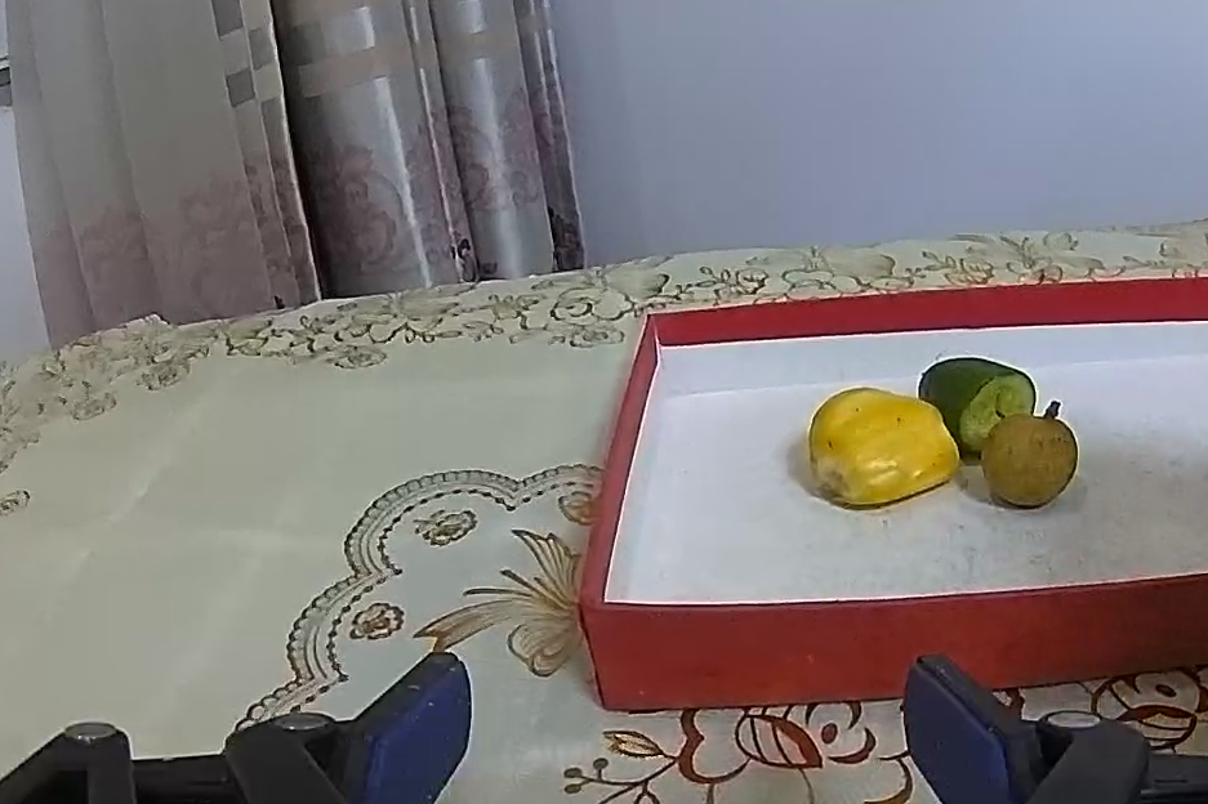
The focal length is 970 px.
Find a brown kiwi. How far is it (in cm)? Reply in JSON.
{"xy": [1030, 451], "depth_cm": 27.8}
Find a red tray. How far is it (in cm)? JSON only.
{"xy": [815, 608], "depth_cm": 21.0}
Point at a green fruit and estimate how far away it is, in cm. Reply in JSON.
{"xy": [972, 393], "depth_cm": 30.2}
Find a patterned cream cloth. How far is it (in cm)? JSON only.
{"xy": [178, 534], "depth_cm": 33.2}
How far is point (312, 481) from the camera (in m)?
0.359
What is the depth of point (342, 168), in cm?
80.4
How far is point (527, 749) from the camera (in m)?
0.225
